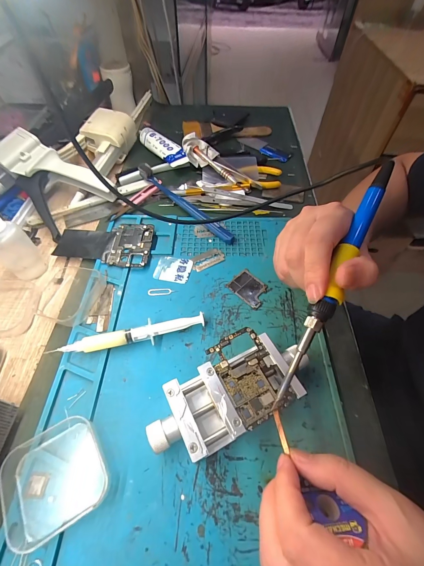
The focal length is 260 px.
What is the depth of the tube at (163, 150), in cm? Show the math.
Opposite edges: (140, 130), (186, 164)
Actual size across the line of sight ≈ 9.5 cm
Size in pixels = √((186 − 140)² + (164 − 130)²) = 57 px
Distance = focal length × actual size ÷ size in pixels = 260 × 9.5 ÷ 57 = 43.3 cm
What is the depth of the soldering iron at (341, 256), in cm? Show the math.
Opposite edges: (382, 166), (278, 409)
Actual size across the line of sight ≈ 20.3 cm
Size in pixels = √((382 − 278)² + (409 − 166)²) = 264 px
Distance = focal length × actual size ÷ size in pixels = 260 × 20.3 ÷ 264 = 20.0 cm
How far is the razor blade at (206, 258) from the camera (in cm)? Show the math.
Opposite edges: (192, 267), (224, 254)
Actual size across the line of sight ≈ 4.1 cm
Size in pixels = √((224 − 192)² + (267 − 254)²) = 35 px
Distance = focal length × actual size ÷ size in pixels = 260 × 4.1 ÷ 35 = 30.5 cm
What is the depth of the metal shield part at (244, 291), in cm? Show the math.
Opposite edges: (232, 279), (261, 304)
Actual size across the line of sight ≈ 4.3 cm
Size in pixels = √((261 − 232)² + (304 − 279)²) = 38 px
Distance = focal length × actual size ÷ size in pixels = 260 × 4.3 ÷ 38 = 29.4 cm
